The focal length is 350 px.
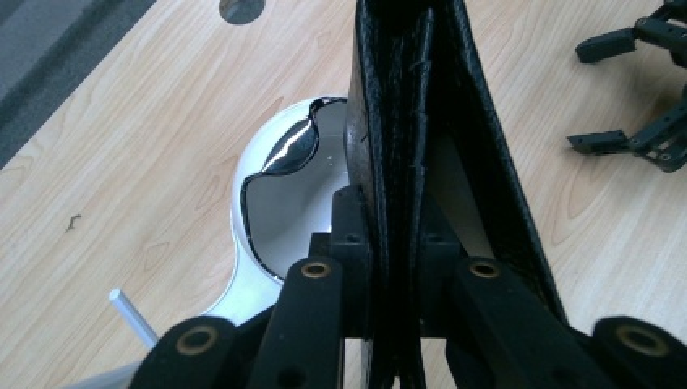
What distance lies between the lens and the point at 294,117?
0.674ft

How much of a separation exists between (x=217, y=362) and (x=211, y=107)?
326 mm

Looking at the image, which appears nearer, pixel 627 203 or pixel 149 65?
pixel 627 203

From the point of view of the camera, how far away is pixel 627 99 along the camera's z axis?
0.315 m

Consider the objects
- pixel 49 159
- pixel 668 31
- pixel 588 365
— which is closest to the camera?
pixel 588 365

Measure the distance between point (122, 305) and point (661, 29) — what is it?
0.426 meters

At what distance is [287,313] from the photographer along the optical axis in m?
0.062

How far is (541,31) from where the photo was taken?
0.338 meters

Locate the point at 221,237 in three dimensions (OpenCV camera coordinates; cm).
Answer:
(-10.7, 3.9, 31.0)

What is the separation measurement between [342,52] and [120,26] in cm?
108.7

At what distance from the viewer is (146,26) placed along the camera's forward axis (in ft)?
1.214

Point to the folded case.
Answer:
[412,120]

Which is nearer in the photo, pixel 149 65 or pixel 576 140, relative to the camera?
pixel 576 140

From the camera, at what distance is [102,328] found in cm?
29.8

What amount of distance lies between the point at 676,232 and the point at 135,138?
486mm

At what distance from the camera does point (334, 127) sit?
23.9cm

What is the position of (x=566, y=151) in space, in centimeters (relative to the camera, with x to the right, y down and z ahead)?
(19.8, -3.7, 30.8)

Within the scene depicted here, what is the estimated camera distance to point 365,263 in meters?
0.080
